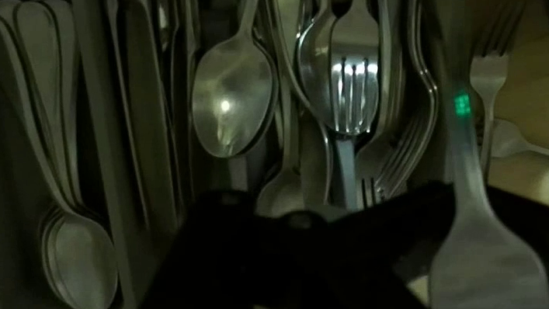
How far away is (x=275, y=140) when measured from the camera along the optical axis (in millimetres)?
324

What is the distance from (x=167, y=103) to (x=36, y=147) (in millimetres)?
69

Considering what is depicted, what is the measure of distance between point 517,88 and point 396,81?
0.10m

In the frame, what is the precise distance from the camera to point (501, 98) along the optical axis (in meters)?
0.36

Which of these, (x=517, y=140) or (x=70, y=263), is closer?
(x=70, y=263)

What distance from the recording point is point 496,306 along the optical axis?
0.11 meters

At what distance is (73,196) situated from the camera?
1.042 feet

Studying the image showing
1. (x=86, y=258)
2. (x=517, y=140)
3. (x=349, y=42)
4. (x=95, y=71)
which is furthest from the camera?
(x=517, y=140)

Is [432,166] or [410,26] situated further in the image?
[432,166]

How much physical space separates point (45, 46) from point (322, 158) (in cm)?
15.4

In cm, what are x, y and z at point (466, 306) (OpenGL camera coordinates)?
(3.8, -3.0, -11.1)

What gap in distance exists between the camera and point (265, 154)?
32.6 cm

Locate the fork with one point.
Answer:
[470,178]

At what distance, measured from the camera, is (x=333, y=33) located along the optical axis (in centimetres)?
29.9

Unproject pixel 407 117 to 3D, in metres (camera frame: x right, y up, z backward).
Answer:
(0.079, 0.022, -0.330)

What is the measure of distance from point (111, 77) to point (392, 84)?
0.15 meters

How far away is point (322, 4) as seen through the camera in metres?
0.30

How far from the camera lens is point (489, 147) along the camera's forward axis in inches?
14.24
